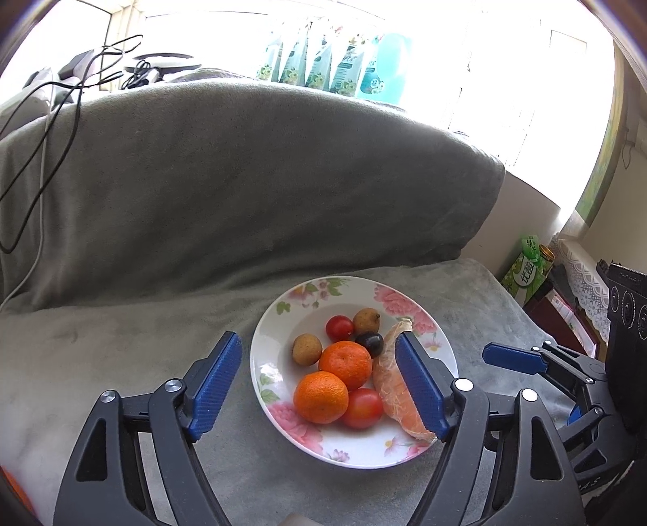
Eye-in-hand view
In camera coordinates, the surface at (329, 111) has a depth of 18.7 cm.
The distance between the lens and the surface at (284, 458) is 13.8 cm.
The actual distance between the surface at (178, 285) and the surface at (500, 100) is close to 187.4 cm.
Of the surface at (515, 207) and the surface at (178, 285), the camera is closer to the surface at (178, 285).
